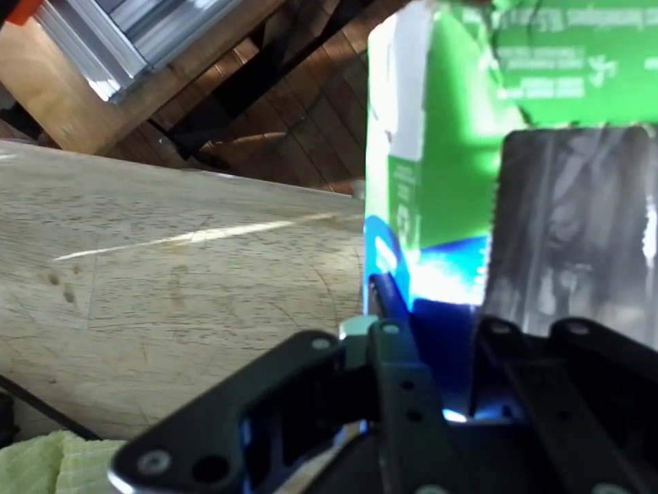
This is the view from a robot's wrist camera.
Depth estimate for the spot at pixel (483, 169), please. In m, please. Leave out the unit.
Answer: 0.116
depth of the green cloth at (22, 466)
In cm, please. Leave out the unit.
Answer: 29.6
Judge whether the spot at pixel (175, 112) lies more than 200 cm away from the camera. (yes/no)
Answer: no
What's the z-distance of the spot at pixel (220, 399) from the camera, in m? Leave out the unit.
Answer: 0.099
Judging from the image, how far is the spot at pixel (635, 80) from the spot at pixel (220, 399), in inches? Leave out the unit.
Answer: 4.3
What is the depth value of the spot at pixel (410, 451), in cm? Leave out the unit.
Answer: 7.8
